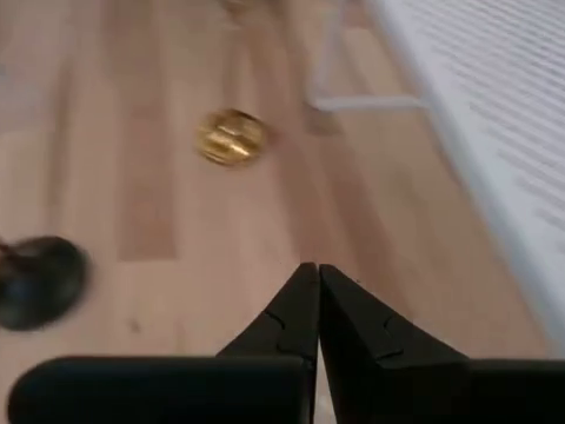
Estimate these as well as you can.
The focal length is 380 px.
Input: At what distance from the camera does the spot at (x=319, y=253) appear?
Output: roughly 31.2 cm
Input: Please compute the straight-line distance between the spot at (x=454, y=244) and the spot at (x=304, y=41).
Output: roughly 29.8 cm
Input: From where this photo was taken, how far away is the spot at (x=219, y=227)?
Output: roughly 31.3 cm
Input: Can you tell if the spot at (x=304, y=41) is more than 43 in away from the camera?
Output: no
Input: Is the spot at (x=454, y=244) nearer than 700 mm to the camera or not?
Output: yes
